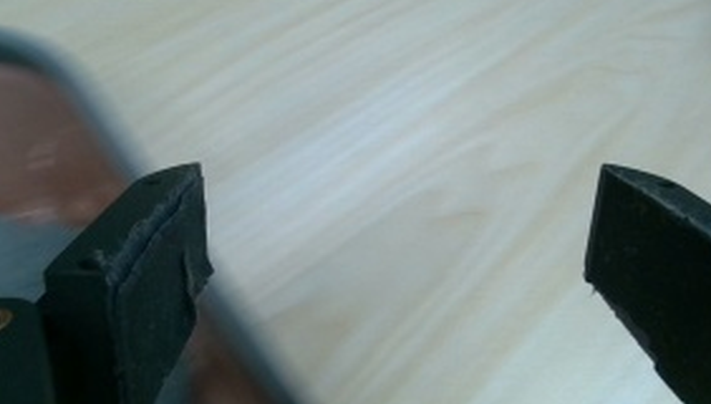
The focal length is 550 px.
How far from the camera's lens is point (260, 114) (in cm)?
25.3

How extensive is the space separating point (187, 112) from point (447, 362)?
0.16m

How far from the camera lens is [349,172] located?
0.809ft

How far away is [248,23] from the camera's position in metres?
0.28

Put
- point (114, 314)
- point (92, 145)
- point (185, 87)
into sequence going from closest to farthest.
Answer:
point (114, 314)
point (92, 145)
point (185, 87)

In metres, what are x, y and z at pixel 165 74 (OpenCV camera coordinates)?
(-0.090, -0.061, 0.255)

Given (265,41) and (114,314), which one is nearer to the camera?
(114,314)

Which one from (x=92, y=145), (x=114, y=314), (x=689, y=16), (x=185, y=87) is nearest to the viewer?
(x=114, y=314)

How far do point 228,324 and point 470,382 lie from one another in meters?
0.10

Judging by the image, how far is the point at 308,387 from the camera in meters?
0.21

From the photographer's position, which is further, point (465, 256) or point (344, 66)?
point (344, 66)

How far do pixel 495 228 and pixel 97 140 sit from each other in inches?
6.58

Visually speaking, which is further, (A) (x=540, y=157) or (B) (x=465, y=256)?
(A) (x=540, y=157)

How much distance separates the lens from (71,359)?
6.8 cm

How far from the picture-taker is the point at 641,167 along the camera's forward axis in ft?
0.89

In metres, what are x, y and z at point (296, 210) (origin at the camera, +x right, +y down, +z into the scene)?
(-0.025, 0.003, 0.236)

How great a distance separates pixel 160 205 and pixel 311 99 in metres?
0.19

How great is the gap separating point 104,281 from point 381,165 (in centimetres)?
19.2

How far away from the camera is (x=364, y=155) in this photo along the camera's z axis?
0.25 meters

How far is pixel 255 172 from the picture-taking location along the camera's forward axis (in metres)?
0.24

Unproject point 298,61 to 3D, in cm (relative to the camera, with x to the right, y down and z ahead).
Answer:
(-2.8, -7.0, 26.9)

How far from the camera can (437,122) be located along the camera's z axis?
265 mm

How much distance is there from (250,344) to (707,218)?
6.58 inches
